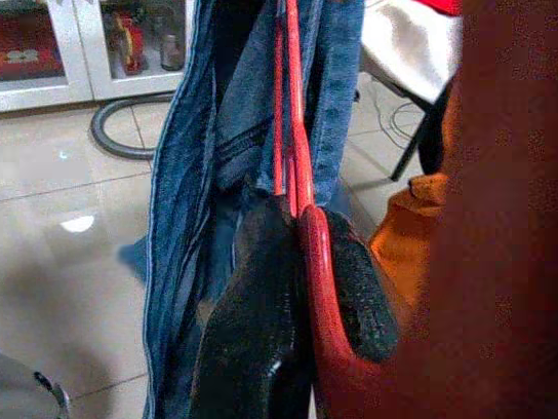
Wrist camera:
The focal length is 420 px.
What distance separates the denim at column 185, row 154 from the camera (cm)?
about 19.4 centimetres
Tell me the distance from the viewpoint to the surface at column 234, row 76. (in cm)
about 18.2 centimetres
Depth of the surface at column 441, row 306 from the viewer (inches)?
about 2.2 inches
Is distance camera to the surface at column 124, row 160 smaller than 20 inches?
nope
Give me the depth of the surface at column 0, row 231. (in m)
about 0.929 metres
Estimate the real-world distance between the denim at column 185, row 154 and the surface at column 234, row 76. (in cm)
about 4.3 centimetres
